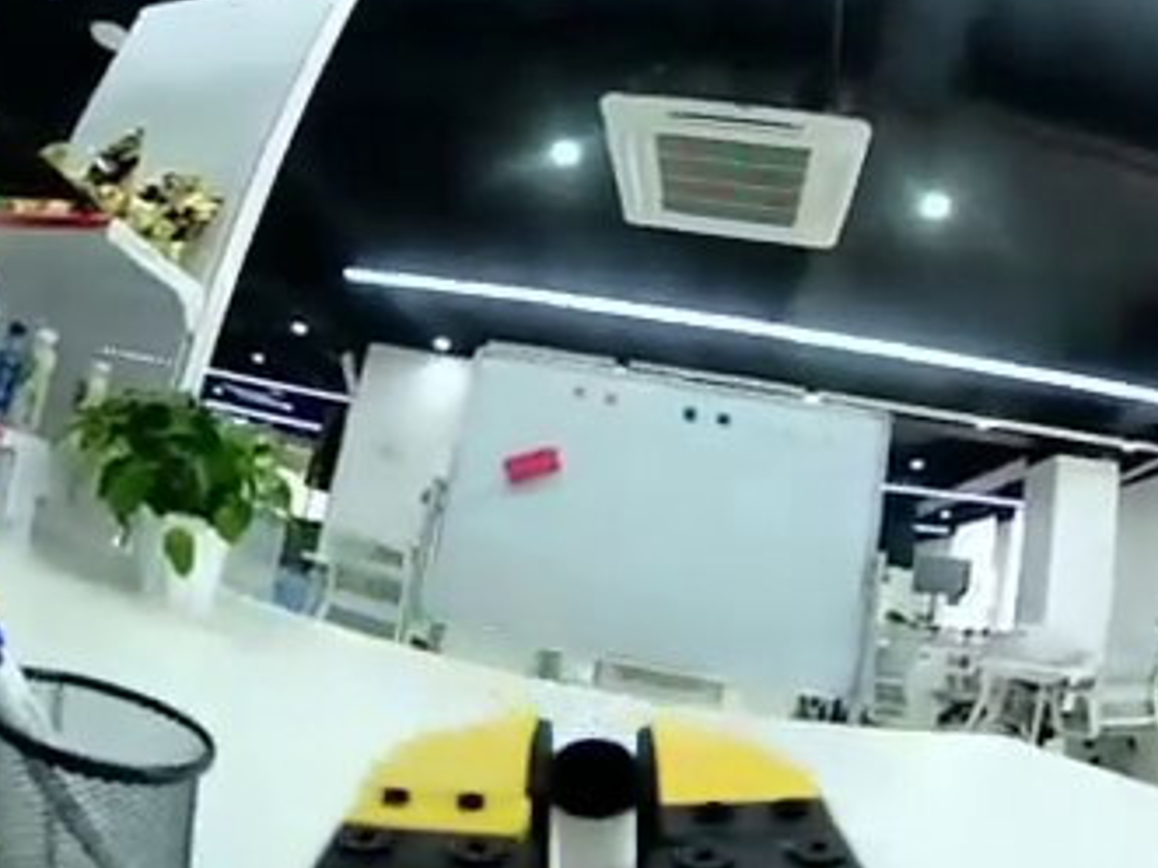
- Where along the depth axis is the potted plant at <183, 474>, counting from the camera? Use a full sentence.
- The camera's distance to the potted plant at <183, 474> comes out to 0.872 meters.
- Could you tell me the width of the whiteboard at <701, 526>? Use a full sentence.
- The real width of the whiteboard at <701, 526> is roughly 0.574 meters.
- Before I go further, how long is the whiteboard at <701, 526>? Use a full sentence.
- At full length, the whiteboard at <701, 526> measures close to 0.869 meters.
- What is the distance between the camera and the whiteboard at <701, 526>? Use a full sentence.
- The estimated depth of the whiteboard at <701, 526> from the camera is 1.427 meters.
